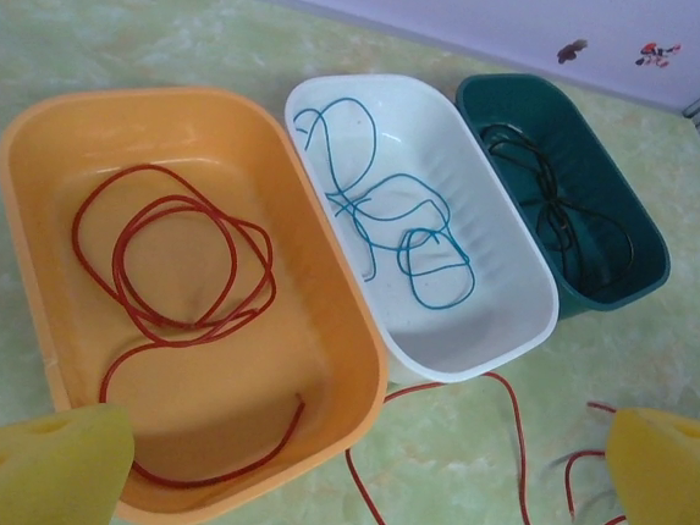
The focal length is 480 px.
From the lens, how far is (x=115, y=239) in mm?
314

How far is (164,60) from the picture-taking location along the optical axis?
39.7 centimetres

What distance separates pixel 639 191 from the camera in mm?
589

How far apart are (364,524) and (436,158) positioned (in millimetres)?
297

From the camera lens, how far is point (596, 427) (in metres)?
0.40

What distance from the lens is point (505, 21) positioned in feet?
1.90

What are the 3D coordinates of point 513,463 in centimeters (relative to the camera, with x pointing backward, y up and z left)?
(-35.9, -15.1, -12.3)

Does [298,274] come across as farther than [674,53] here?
No

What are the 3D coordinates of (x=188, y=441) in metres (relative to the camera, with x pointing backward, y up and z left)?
(-0.282, -0.104, 0.093)

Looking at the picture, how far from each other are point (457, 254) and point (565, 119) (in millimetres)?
208

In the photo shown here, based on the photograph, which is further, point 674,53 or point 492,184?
point 674,53

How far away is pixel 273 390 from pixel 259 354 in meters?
0.03

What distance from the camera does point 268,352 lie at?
321 mm

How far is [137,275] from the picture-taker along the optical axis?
310 mm

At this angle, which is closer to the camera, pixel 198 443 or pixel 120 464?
pixel 120 464

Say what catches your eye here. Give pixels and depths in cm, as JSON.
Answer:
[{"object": "white tray", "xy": [497, 324], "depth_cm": 38.6}]

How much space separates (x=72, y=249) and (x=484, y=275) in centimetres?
30.8

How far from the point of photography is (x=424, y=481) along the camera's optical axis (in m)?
0.33
